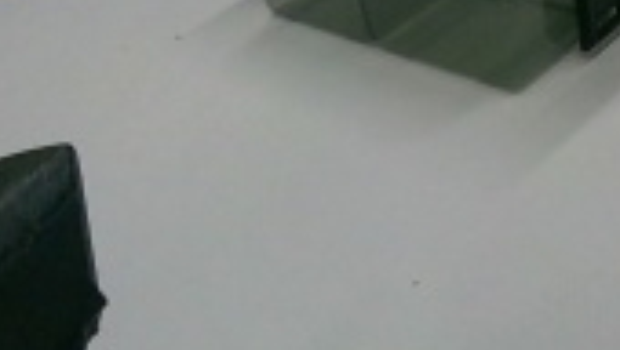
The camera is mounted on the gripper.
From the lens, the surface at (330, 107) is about twenty-six centimetres away.
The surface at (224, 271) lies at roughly twenty-one centimetres from the camera.
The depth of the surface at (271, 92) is twenty-seven centimetres.
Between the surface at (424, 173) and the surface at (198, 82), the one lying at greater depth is the surface at (198, 82).
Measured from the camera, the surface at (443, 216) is twenty centimetres away.
